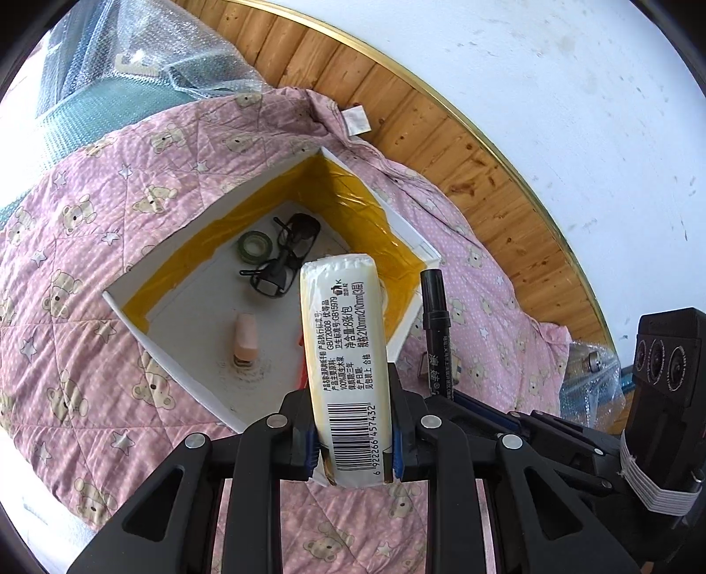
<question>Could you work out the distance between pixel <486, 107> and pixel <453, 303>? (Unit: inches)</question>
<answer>about 16.3 inches</answer>
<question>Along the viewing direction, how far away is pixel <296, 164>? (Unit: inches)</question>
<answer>about 11.9 inches</answer>
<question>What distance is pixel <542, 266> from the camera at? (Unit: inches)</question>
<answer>about 22.6 inches</answer>
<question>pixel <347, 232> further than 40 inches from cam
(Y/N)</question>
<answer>N</answer>
